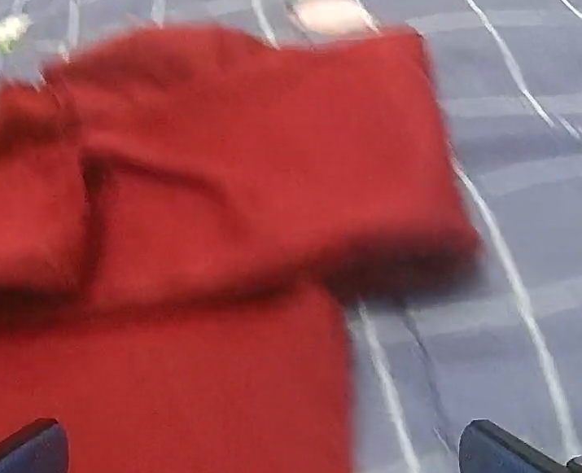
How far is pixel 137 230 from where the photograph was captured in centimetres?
27.0

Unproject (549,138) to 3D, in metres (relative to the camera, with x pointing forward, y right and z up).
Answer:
(0.278, 0.127, 0.049)

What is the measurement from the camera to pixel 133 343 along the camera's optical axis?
236mm

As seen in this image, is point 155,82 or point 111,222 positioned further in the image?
point 155,82

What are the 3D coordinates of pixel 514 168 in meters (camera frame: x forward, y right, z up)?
(0.272, 0.104, 0.033)

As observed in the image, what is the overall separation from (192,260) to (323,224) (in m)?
0.06

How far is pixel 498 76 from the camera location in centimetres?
31.0

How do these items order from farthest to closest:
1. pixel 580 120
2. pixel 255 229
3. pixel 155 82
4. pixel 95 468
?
pixel 155 82, pixel 580 120, pixel 255 229, pixel 95 468

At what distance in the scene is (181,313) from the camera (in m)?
0.24

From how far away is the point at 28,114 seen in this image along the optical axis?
1.069 feet

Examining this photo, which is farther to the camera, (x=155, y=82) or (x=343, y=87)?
(x=155, y=82)

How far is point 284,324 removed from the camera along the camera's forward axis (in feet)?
0.74

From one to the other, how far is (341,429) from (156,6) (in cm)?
33.0

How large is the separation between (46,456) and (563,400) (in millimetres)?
173

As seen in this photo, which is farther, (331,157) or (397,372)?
(331,157)

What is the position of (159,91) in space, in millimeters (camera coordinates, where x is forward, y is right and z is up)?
(320, -70, 79)

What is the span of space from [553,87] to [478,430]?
239 millimetres

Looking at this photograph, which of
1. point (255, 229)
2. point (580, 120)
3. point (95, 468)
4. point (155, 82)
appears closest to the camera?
point (95, 468)

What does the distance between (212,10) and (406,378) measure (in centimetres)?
28.5

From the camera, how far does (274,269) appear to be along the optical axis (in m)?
0.24

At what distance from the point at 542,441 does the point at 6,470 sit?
17.2 cm

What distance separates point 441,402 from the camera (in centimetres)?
20.8

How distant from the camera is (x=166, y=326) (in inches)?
9.34
